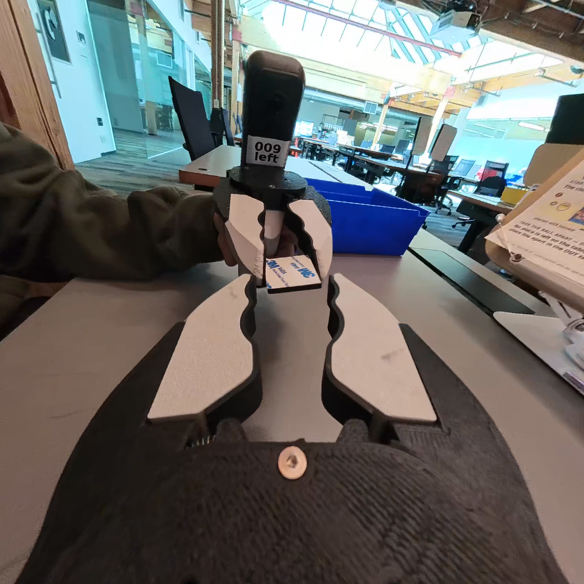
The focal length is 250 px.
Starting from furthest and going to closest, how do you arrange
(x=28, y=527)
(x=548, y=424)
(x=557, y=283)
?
(x=557, y=283) → (x=548, y=424) → (x=28, y=527)

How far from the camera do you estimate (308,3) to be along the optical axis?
4738mm

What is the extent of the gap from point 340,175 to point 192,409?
1353mm

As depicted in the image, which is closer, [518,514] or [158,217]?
[518,514]

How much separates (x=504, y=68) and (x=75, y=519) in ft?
25.705

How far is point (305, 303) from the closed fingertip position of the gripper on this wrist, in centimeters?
19.0

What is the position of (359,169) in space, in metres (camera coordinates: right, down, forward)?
(1.203, -2.177, 4.356)

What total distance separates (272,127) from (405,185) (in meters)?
3.592

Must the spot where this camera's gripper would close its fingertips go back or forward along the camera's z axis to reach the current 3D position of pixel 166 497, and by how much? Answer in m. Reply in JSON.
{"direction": "back", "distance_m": 0.099}

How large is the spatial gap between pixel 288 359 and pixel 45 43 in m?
4.969

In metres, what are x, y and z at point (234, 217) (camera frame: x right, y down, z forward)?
(-0.041, -0.054, 0.176)

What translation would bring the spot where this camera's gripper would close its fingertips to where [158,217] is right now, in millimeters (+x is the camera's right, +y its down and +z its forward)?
(-152, -76, 133)

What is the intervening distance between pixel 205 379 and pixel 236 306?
1.41 inches

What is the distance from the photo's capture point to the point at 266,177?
8.86 inches

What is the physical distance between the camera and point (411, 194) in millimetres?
3323

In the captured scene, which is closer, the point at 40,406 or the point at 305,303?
the point at 40,406

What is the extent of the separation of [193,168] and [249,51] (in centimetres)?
621.8

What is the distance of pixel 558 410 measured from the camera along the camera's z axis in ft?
0.812

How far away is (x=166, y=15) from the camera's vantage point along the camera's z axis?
4327 mm

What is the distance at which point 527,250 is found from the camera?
29.8 centimetres

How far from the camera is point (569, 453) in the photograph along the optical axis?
209 mm

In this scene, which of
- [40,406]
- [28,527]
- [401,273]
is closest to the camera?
[28,527]

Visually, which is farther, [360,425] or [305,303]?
[305,303]

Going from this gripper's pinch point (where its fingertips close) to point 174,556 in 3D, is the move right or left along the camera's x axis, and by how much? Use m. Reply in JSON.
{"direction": "left", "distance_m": 0.019}

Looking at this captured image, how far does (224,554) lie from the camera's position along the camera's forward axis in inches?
1.53

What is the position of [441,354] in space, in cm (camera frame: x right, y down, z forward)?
(17.7, 7.4, 29.0)

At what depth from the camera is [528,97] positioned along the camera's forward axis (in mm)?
4834
